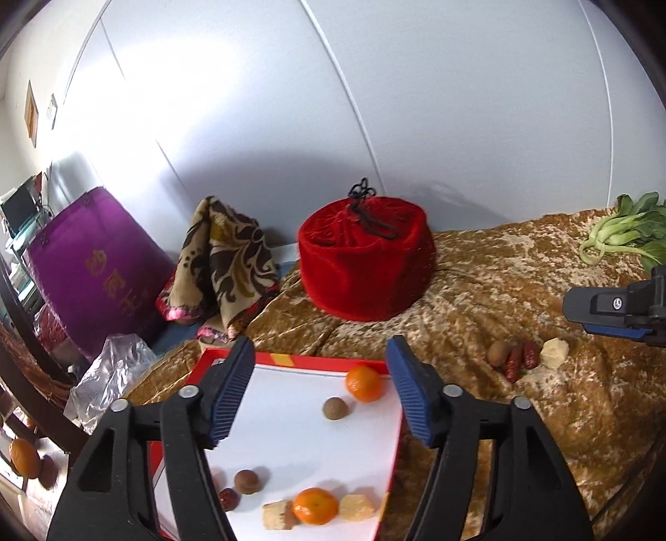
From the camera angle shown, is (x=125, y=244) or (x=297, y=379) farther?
(x=125, y=244)

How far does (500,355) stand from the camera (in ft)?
0.585

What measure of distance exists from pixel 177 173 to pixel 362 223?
0.410m

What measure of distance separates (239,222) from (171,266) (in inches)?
8.99

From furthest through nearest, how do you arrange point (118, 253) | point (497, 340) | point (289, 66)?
point (118, 253) > point (289, 66) > point (497, 340)

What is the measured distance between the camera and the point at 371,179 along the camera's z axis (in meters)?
0.341

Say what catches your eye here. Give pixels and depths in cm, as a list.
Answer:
- gold cloth [499, 283]: 23.4 cm

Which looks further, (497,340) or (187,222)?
(187,222)

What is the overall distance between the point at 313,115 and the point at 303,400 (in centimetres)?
34.7

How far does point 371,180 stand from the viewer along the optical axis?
0.342 m

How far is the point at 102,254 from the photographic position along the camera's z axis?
12.21 inches

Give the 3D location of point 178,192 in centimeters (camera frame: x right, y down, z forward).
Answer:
(-30.9, -17.4, 48.1)

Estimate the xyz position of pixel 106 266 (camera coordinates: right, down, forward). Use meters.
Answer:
(-0.357, -0.010, 0.318)

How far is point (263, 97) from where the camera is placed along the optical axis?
0.296 meters

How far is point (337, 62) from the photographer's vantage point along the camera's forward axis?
0.238 metres

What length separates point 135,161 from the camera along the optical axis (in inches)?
17.85

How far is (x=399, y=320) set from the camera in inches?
10.75

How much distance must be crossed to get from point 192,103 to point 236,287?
1.058ft
